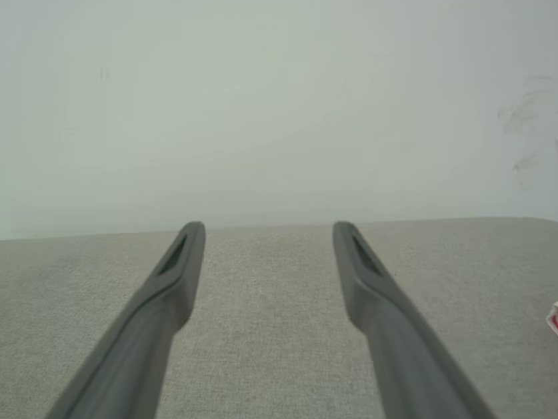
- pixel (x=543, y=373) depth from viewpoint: 23.1 cm
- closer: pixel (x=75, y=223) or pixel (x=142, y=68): pixel (x=142, y=68)
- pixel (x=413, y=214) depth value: 65.4 cm
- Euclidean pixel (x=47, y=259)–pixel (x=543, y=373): 57.3 cm
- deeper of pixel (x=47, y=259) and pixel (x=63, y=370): pixel (x=47, y=259)
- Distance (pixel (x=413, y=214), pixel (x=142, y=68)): 58.2 cm
